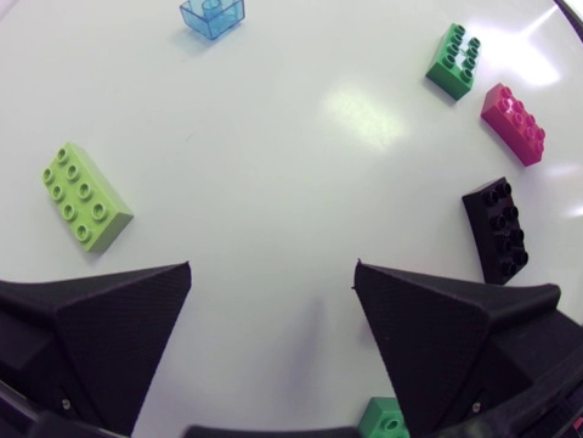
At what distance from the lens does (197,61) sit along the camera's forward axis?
0.505 feet

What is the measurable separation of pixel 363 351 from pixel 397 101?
0.521 feet

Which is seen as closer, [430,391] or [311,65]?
[430,391]

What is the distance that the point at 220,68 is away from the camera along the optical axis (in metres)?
0.15

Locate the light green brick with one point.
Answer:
(84, 196)

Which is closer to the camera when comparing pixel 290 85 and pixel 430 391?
pixel 430 391

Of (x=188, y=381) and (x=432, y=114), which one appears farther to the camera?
(x=432, y=114)

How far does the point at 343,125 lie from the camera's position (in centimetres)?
15.8

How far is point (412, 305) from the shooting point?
2.56 inches

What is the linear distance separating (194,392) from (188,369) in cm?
1.8

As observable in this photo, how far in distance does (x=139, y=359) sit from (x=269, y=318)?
8.6cm

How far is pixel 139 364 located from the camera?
69 mm

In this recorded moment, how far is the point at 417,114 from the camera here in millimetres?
163

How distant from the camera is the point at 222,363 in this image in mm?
144

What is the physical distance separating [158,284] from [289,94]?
0.425 ft

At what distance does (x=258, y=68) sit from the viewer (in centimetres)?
15.7

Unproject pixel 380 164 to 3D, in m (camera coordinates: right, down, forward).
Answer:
(0.054, -0.031, 0.157)

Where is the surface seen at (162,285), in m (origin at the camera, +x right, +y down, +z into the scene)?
(-0.045, 0.024, 0.088)
